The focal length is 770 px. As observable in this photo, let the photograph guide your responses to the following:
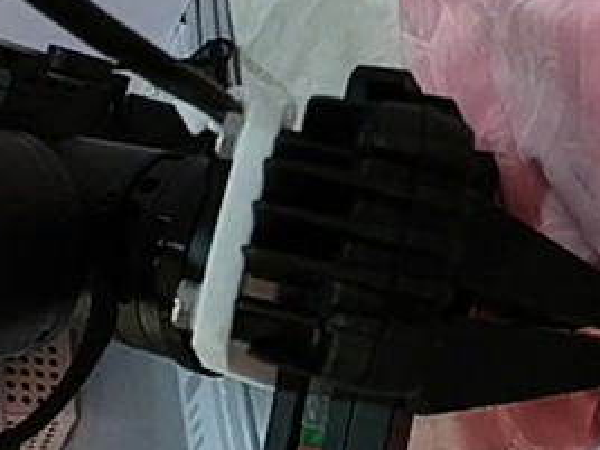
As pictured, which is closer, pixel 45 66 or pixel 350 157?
pixel 350 157

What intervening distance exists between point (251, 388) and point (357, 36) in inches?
7.42

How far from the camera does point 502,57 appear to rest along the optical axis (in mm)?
198

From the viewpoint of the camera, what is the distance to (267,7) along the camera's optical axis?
49.2 cm

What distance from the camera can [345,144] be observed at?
8.8cm

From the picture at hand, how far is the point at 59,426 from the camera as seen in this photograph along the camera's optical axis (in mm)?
741

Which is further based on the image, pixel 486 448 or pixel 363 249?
pixel 486 448

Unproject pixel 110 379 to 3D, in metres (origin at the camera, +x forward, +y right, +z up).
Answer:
(0.644, -0.167, -0.132)

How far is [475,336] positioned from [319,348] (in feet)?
0.250

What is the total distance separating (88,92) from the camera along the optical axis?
25.2 centimetres

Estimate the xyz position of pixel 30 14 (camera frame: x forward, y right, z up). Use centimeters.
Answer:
(65.1, -25.0, 18.4)

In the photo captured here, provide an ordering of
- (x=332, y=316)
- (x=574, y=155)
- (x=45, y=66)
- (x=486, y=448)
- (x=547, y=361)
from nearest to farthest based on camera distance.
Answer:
(x=332, y=316) → (x=547, y=361) → (x=574, y=155) → (x=486, y=448) → (x=45, y=66)

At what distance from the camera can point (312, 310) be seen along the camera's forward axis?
3.29 inches

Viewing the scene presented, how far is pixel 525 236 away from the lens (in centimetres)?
15.5

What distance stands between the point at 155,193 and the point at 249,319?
0.113 m

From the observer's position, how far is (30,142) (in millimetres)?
175

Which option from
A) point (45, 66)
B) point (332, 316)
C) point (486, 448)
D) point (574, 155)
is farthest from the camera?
point (45, 66)

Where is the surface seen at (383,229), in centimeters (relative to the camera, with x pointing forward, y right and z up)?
(8.4, 0.9, 0.0)

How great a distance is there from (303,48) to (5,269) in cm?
30.2

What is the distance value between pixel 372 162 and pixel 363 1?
310 mm

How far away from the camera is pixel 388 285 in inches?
3.27

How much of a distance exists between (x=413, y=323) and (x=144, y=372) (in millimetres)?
503
